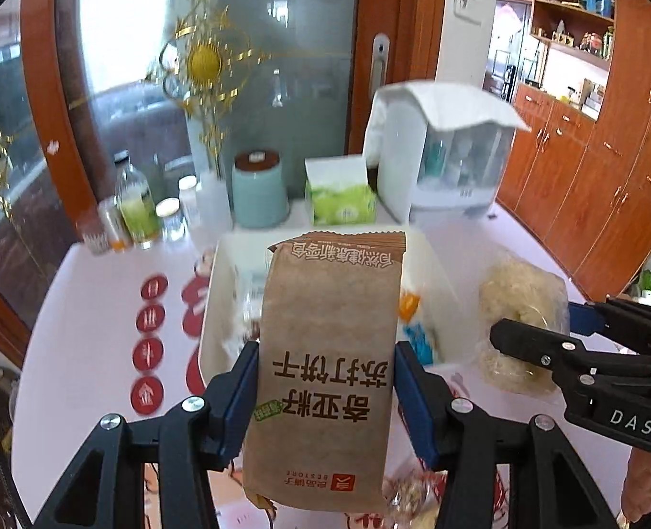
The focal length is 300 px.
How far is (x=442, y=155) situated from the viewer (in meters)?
0.49

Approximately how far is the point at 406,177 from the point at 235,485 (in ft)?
1.80

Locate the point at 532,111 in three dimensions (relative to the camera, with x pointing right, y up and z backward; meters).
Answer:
(1.429, 1.072, -1.453)

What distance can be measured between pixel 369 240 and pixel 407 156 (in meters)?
0.43

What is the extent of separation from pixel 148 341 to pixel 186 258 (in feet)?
0.60

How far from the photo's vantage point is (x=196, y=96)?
1.496ft

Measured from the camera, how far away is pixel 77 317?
38.7cm

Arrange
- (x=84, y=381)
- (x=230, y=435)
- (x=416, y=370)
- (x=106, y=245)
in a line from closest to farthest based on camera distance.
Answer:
(x=230, y=435) < (x=416, y=370) < (x=84, y=381) < (x=106, y=245)

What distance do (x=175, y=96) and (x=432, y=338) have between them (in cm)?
61.3

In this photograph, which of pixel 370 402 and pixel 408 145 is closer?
pixel 370 402

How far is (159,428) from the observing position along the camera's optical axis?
0.06m

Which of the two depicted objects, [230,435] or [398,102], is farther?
[398,102]

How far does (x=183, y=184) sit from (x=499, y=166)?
0.65 metres

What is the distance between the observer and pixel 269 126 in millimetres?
556

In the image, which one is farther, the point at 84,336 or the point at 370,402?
the point at 84,336

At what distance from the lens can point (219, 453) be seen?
0.201 ft

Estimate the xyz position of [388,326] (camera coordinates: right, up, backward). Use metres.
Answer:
(0.025, -0.025, -0.115)

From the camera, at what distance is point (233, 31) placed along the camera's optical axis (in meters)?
0.39

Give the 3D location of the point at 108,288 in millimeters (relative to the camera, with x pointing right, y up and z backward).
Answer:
(-409, -41, -443)

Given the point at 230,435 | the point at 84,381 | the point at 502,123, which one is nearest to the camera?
the point at 230,435

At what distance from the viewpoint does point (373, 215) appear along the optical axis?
586mm

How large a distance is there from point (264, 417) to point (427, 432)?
0.198 ft

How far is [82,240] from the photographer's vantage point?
0.53 metres
